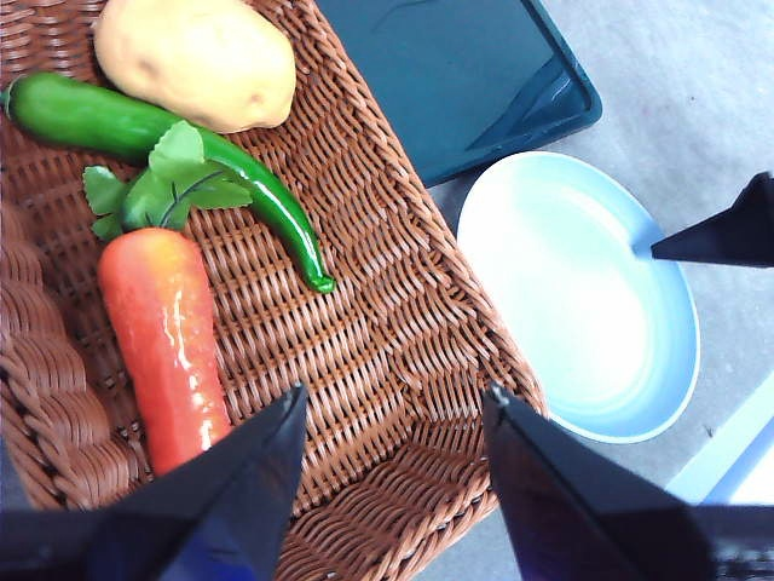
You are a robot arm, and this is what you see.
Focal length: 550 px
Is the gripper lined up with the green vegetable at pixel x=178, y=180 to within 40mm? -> No.
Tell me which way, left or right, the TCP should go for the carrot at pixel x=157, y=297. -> left
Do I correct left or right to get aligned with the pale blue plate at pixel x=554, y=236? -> right
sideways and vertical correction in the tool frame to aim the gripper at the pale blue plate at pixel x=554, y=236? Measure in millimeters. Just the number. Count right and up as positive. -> [112, -30]
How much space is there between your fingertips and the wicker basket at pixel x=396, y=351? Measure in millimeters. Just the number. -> 167
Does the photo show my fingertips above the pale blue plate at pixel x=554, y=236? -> No.
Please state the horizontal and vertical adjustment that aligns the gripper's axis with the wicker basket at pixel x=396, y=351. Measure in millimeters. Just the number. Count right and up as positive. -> [-1, -61]
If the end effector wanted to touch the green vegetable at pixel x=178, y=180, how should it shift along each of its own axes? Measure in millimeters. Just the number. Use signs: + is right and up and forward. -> [-91, 34, 125]
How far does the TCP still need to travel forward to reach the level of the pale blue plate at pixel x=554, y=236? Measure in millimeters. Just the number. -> 276
